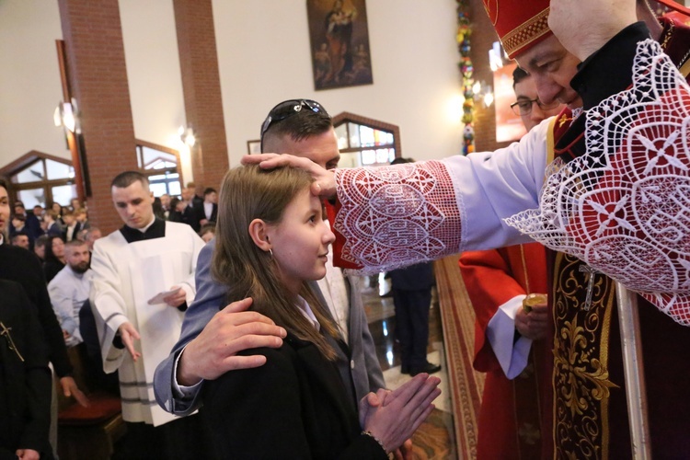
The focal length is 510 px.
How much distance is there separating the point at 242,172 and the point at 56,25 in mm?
15064

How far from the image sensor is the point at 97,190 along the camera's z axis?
271 inches

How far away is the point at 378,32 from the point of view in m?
12.4

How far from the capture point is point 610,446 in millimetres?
1042

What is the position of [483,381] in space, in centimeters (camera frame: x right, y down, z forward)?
(110, 120, 406)

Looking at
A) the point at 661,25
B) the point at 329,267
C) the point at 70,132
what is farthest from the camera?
the point at 70,132

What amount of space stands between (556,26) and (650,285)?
1.34 feet

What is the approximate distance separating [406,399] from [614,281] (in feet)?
1.72

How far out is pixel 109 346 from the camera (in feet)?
9.74

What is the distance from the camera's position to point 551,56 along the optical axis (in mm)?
1093

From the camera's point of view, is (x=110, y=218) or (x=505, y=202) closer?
(x=505, y=202)

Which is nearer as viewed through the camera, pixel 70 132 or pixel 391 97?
pixel 70 132

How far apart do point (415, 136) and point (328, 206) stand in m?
11.6

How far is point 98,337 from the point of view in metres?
3.15

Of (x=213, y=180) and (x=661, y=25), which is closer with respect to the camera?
(x=661, y=25)

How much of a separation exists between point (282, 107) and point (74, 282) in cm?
352

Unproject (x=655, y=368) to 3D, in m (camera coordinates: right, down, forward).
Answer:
(0.56, 0.25, 0.92)

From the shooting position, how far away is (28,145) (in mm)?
13680

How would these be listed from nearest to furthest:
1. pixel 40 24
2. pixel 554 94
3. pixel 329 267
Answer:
1. pixel 554 94
2. pixel 329 267
3. pixel 40 24

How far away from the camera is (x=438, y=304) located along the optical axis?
6.73 m

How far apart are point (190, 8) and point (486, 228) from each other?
11750 millimetres

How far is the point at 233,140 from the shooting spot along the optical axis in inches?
480

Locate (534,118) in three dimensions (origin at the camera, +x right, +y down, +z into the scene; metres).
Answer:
(0.76, -0.45, 2.06)
